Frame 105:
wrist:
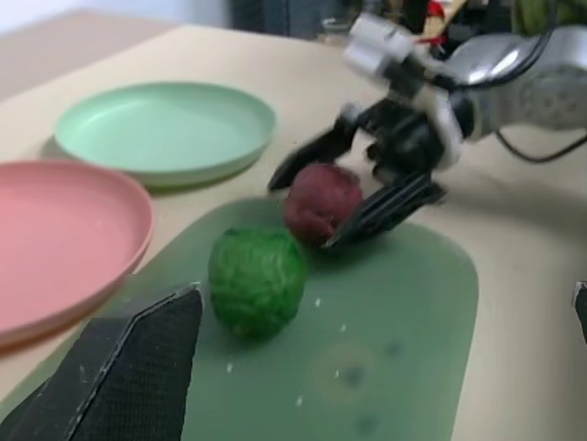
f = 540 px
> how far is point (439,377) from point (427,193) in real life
around 12.9cm
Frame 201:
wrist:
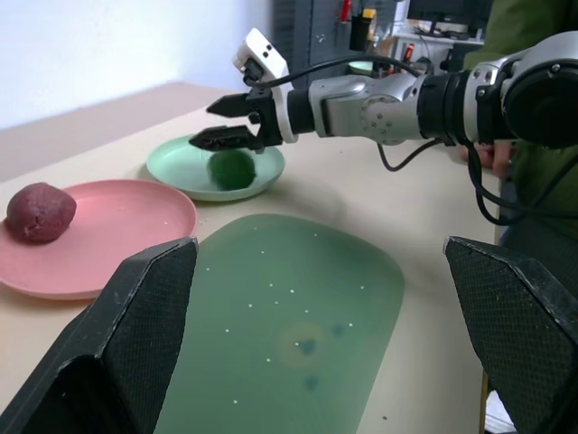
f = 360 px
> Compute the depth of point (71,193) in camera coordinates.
around 40.9cm
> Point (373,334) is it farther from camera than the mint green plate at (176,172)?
no
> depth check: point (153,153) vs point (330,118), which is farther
point (153,153)
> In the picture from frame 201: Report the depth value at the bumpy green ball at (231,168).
around 49.1cm
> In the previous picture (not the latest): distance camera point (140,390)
around 7.4cm
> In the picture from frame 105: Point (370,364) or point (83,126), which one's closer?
point (370,364)
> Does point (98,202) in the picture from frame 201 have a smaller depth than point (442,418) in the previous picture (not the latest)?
no
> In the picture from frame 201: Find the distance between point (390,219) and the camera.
around 43.4cm
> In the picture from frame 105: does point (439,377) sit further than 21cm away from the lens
yes
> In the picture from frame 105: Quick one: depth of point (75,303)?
around 30.0cm
